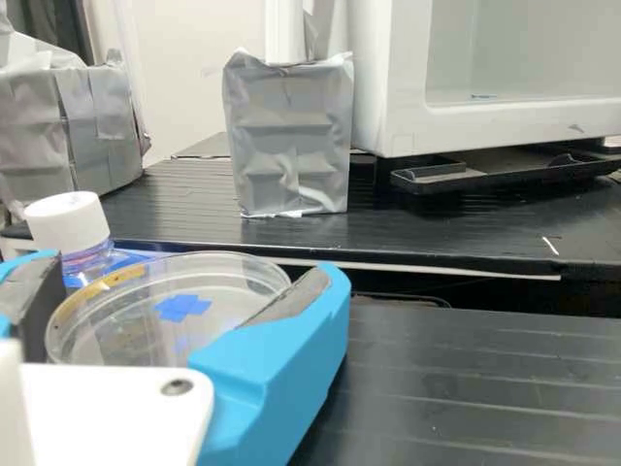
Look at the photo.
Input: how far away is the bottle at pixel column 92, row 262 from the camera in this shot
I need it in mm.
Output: 257 millimetres.
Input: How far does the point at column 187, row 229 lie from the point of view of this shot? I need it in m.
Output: 0.328 metres.
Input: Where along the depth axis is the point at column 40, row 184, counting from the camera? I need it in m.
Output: 0.383 metres.
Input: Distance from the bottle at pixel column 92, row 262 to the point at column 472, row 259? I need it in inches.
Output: 9.1 inches.
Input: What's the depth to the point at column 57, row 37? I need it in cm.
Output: 127.9 centimetres.
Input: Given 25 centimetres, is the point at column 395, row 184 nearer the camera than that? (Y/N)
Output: N.
